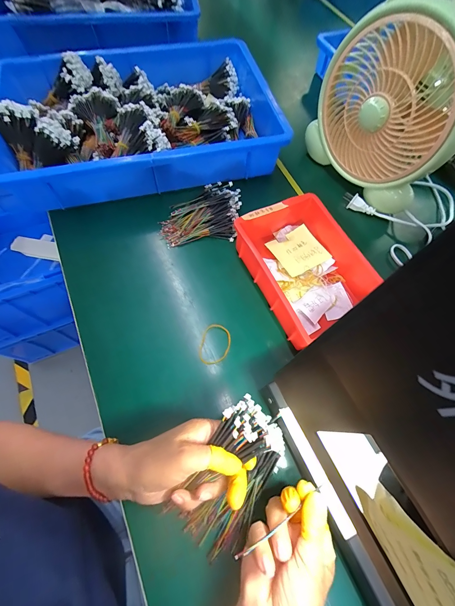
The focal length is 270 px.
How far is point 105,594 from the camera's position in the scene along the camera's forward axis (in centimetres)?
25.6

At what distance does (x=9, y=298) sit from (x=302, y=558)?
806 millimetres

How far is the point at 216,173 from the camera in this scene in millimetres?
464

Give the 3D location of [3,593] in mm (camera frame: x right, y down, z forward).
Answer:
(-154, 199, 188)

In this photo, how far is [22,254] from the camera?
92.0 centimetres

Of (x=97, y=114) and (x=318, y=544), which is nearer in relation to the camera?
(x=318, y=544)

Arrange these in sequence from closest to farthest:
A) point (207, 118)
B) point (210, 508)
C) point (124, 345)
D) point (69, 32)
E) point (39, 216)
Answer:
point (210, 508) < point (124, 345) < point (207, 118) < point (69, 32) < point (39, 216)

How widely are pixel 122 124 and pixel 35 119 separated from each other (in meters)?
0.127

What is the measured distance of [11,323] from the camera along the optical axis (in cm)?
81.3

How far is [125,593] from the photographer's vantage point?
11.81 inches

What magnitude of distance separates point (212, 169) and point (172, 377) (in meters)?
0.337

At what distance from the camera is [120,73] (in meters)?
0.549

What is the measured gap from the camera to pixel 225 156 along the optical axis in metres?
0.431

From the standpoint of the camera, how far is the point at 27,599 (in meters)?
0.196

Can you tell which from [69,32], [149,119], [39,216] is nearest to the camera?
[149,119]

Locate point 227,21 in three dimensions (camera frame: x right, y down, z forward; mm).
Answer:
(-1, -927, 900)

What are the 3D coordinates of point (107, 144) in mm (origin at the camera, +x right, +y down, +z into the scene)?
(-199, -264, 455)

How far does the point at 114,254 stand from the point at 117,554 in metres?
0.384

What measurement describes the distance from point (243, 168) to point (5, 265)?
0.860 m

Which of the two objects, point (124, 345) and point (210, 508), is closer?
point (210, 508)

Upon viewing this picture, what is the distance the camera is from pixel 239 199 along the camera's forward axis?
0.457 metres

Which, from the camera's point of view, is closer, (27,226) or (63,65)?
(63,65)

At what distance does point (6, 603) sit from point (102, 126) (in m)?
0.585
